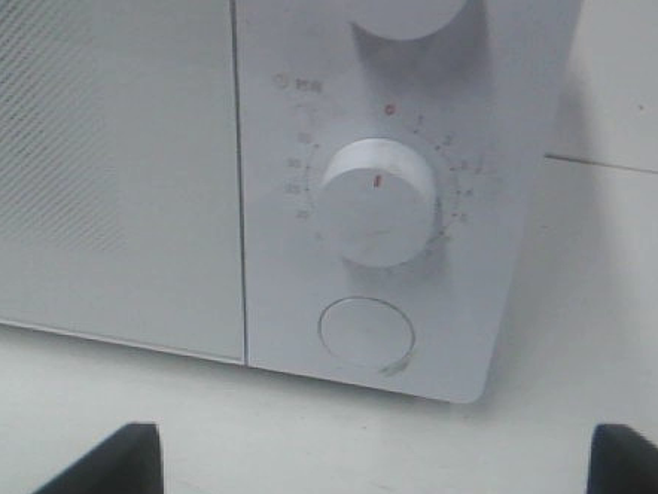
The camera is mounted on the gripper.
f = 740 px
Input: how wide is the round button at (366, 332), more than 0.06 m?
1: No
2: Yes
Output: 1
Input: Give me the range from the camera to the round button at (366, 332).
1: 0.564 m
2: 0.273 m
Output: 2
